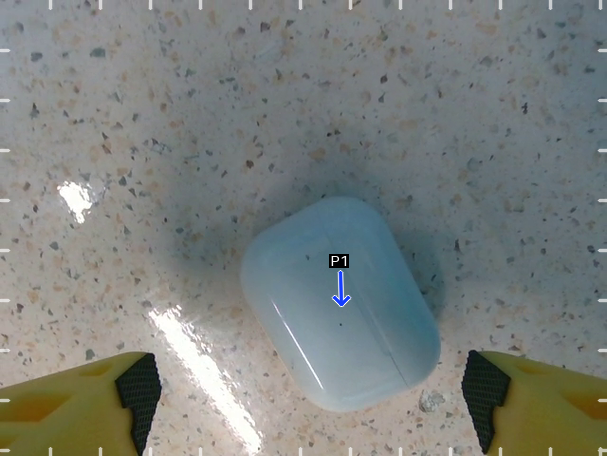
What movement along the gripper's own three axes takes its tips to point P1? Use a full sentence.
The fingertips will meet point P1 after a gripper-frame move of 8 mm right, 12 mm up and 11 mm forward.
